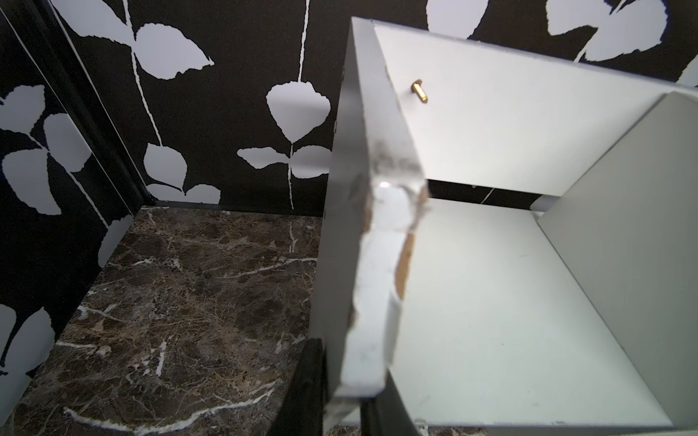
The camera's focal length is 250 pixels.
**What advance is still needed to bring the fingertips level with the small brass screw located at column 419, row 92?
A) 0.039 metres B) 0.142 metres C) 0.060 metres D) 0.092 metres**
D) 0.092 metres

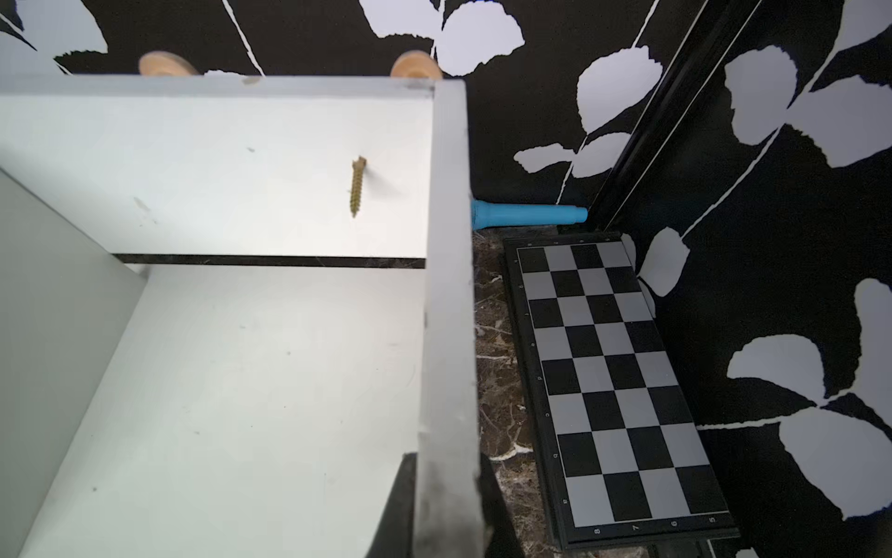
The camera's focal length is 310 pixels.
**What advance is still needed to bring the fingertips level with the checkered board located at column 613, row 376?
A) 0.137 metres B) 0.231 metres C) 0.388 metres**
B) 0.231 metres

